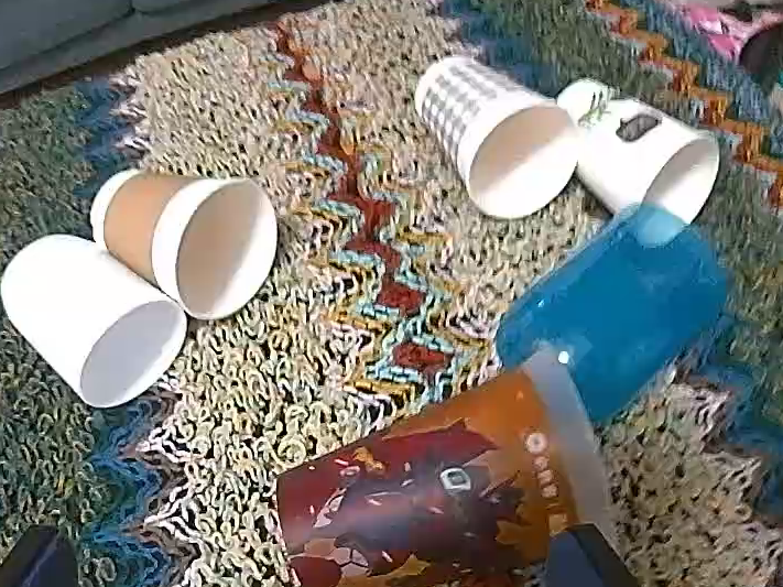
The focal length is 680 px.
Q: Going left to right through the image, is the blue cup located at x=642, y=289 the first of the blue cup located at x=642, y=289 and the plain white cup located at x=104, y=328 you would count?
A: No
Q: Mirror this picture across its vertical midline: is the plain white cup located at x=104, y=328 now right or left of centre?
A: Right
